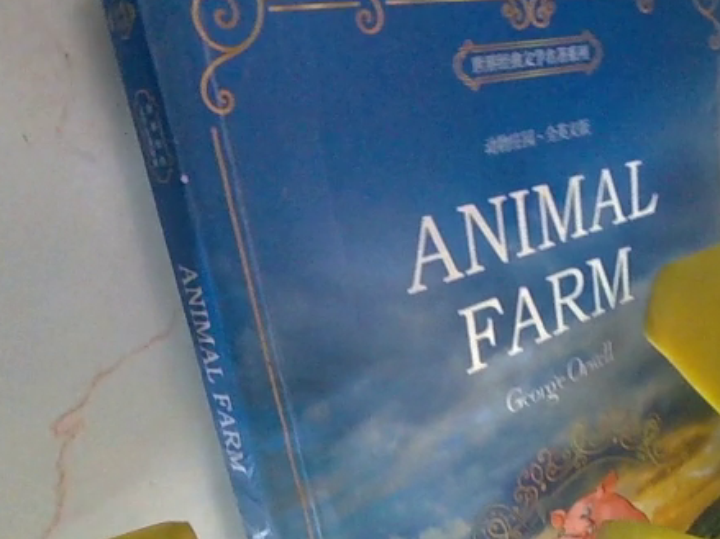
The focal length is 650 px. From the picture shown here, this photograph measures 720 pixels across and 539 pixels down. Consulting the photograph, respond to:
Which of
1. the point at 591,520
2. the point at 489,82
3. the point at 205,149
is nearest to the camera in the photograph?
the point at 205,149

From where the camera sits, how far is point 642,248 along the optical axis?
0.15 m

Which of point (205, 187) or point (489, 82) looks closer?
point (205, 187)

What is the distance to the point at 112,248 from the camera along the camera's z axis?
0.10 m

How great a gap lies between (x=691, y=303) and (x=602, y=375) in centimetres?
4.0

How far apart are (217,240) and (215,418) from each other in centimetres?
3.2

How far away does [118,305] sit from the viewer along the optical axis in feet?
0.33

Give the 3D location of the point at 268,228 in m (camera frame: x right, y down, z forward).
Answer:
(-0.014, -0.006, 0.099)

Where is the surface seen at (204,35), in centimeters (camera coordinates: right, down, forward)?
(-2.1, -3.2, 9.1)

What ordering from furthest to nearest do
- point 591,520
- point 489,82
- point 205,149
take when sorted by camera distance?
1. point 591,520
2. point 489,82
3. point 205,149

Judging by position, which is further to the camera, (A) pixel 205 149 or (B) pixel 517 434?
(B) pixel 517 434

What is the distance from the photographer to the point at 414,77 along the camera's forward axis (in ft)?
0.36

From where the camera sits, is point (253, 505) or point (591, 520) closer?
point (253, 505)

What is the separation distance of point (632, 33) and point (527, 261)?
5.6cm

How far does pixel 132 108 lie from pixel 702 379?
98 mm

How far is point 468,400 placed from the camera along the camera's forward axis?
125 millimetres

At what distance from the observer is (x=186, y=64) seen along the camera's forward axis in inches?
3.56

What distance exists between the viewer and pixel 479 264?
0.12 meters

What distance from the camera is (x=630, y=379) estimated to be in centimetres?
15.0

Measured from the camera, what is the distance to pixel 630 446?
152 millimetres

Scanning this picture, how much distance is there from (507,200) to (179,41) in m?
0.07

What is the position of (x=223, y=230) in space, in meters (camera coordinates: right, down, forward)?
(-0.020, -0.006, 0.095)

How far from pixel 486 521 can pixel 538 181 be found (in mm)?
71
